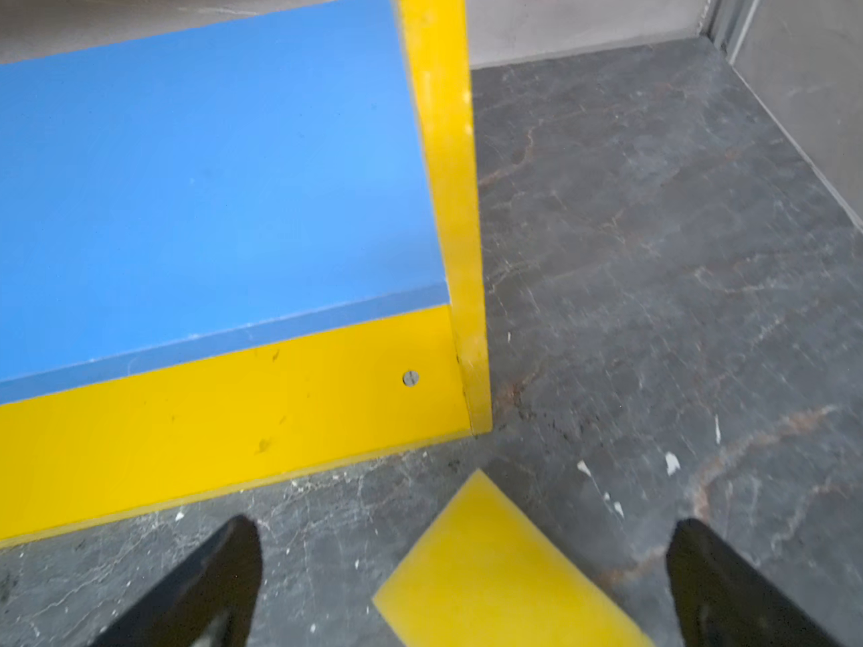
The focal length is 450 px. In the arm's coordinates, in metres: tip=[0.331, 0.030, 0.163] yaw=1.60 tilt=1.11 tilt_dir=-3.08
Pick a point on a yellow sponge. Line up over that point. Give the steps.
Yellow sponge: pixel (488, 604)
Where the gripper would land: (494, 596)
Error right in the image ≈ -0.004 m
Error up in the image ≈ -0.003 m
Image right, in the arm's axes = (cos(yaw), sin(yaw)) = (cos(1.60), sin(1.60)) = (-0.029, 1.000)
Image up, in the arm's axes = (-sin(yaw), cos(yaw)) = (-1.000, -0.029)
Move = error right · image right + error up · image up = -0.004 · (-0.029, 1.000) + (-0.003) · (-1.000, -0.029) = (0.003, -0.004) m
New position = tip + move = (0.331, 0.030) + (0.003, -0.004) = (0.334, 0.026) m
Distance to move = √(0.003² + (-0.004)²) = 0.005 m
Lined up before the move (within 0.02 m)? 0.005 < 0.02, so yes
